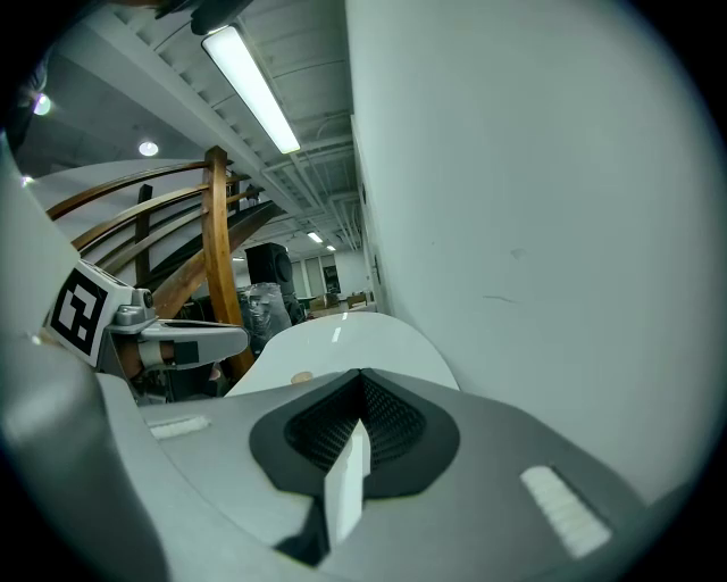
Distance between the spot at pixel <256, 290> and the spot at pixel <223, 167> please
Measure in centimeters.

Somewhere around 113.7 cm.

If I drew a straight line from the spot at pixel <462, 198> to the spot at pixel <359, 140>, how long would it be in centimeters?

Around 112.5 cm, point to point.

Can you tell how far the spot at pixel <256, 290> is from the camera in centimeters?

About 150.2 cm.

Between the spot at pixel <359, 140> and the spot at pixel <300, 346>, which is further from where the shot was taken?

I think the spot at pixel <359, 140>.

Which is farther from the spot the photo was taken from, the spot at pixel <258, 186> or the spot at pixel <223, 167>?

The spot at pixel <258, 186>, it's more distant.

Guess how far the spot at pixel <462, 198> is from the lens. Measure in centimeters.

Estimated at 19.5 cm.

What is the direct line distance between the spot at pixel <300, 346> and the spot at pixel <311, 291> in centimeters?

I'd say 352.5 cm.

